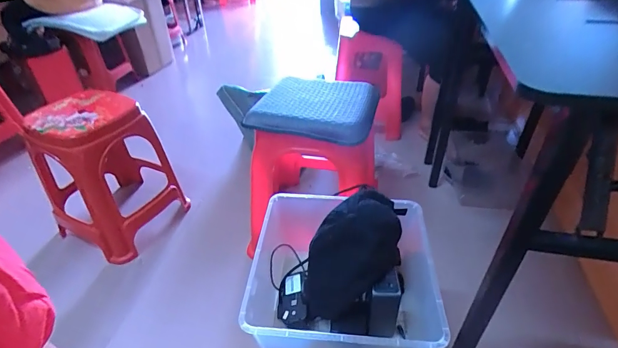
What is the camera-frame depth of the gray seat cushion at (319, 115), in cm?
98.4
